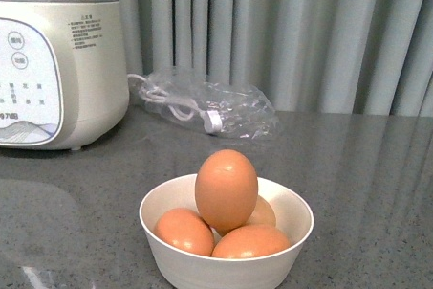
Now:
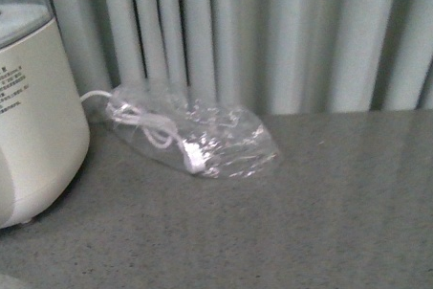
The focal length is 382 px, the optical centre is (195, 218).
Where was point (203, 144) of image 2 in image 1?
[221, 109]
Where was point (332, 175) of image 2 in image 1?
[321, 143]
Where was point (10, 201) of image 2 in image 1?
[74, 119]
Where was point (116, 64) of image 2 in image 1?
[150, 57]
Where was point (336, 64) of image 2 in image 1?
[327, 73]
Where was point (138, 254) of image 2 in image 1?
[169, 170]
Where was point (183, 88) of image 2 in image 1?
[203, 77]
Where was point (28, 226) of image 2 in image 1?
[77, 153]
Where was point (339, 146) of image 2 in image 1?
[327, 129]
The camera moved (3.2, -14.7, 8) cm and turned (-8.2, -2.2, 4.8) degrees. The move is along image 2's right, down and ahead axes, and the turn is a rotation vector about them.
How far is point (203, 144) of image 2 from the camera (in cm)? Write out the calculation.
Match in image 1: (221, 109)
Lens distortion: small
Without the rotation = (221, 109) rotated by (8.2, 2.2, -4.8) degrees = (225, 44)
Shift in y = 44 - 144 = -100 px
Pixels from centre = 44 - 218 = -174 px
Depth = (focal length * move down - pixels from centre * move ahead) / shift = (382 * (-14.7) - (-174) * 8) / (-100) = (-5615.4 - (-1392)) / (-100) = -4223.4 / (-100) = 42.2 cm
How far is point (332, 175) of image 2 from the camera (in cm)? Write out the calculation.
Match in image 1: (321, 143)
Lens distortion: small
Without the rotation = (321, 143) rotated by (8.2, 2.2, -4.8) degrees = (334, 71)
Shift in y = 71 - 175 = -104 px
Pixels from centre = 71 - 218 = -147 px
Depth = (focal length * move down - pixels from centre * move ahead) / shift = (382 * (-14.7) - (-147) * 8) / (-104) = (-5615.4 - (-1176)) / (-104) = -4439.4 / (-104) = 42.7 cm
